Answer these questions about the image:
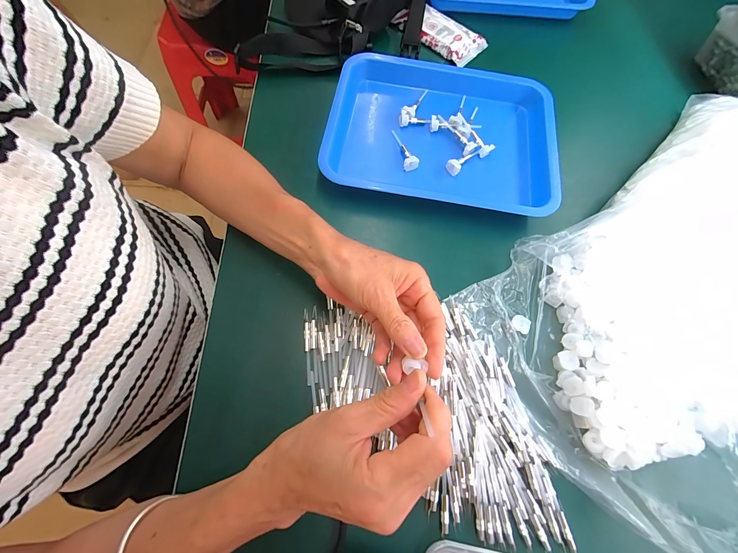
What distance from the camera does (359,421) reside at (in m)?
0.191

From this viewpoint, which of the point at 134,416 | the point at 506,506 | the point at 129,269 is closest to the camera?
the point at 129,269

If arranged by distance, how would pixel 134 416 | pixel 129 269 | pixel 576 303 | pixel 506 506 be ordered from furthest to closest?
pixel 576 303 > pixel 134 416 > pixel 506 506 > pixel 129 269

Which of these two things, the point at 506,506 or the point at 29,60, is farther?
the point at 506,506

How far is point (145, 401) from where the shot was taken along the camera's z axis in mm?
303

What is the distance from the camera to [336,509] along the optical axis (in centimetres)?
16.9

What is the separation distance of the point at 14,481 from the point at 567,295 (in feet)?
1.561

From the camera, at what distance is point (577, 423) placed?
29.8 centimetres

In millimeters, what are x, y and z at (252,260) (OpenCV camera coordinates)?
(-127, -17, 341)

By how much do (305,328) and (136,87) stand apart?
0.775ft

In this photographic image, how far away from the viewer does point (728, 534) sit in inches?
8.99

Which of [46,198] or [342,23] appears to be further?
[342,23]

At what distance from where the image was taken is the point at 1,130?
0.535 feet

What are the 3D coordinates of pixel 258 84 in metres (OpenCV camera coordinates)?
(-0.157, -0.274, 0.447)

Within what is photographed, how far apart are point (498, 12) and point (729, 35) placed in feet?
1.105

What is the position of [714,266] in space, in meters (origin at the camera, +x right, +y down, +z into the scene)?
(0.365, -0.010, 0.330)

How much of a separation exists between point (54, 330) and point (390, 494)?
231 millimetres

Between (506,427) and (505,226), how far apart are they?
223mm

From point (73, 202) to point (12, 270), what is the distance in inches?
2.02

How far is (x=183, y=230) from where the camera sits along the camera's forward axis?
0.427 meters

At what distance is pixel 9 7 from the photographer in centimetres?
16.6

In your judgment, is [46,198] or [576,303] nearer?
[46,198]

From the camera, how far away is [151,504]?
231 millimetres
